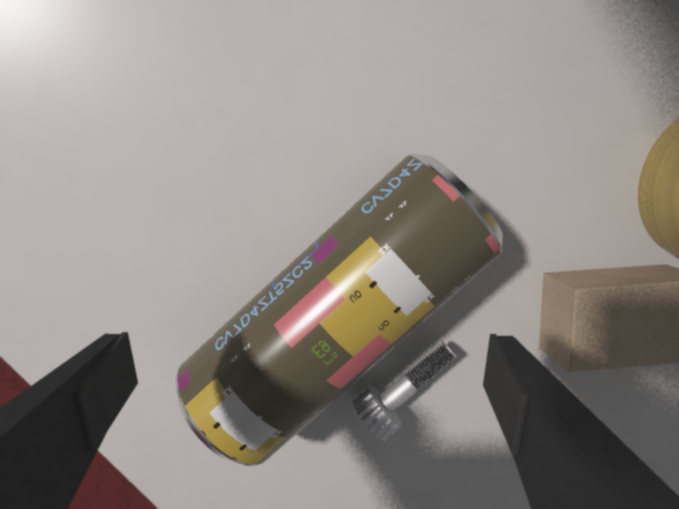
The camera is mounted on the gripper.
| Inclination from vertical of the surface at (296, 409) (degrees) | 67 |
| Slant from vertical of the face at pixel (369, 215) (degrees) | 30 |
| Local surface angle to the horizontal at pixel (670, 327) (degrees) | 0 |
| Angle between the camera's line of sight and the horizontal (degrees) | 76 |
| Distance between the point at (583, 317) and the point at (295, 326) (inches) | 4.9 |
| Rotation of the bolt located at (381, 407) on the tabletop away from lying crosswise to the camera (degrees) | 42 |
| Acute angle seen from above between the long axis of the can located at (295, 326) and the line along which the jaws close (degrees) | 42 |
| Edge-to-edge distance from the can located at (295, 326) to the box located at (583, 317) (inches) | 1.6 |
